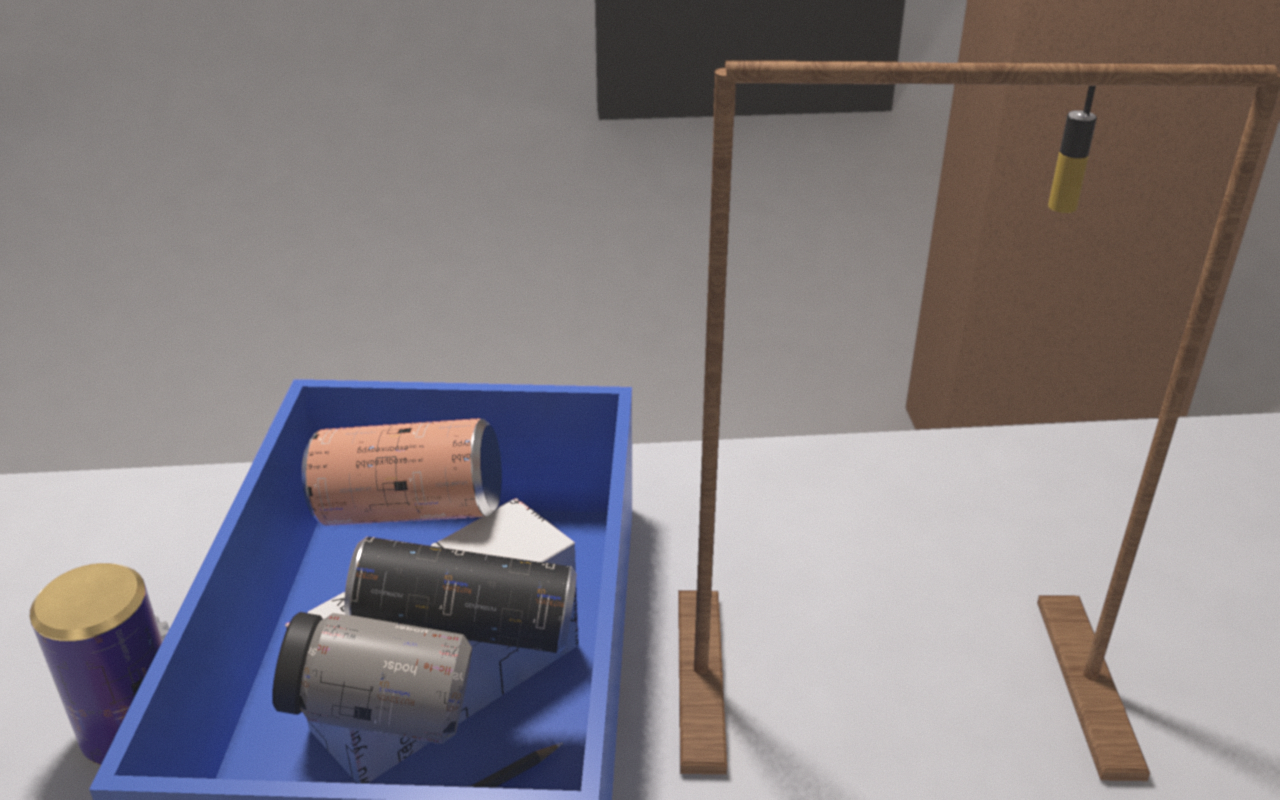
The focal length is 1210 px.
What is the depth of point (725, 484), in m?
1.019
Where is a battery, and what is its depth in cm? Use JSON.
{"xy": [1072, 161], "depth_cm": 61.0}
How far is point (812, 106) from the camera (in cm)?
366.0
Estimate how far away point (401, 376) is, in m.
2.481
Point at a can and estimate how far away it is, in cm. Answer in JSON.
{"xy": [402, 472], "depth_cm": 79.6}
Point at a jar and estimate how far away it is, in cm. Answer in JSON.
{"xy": [372, 676], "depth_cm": 65.2}
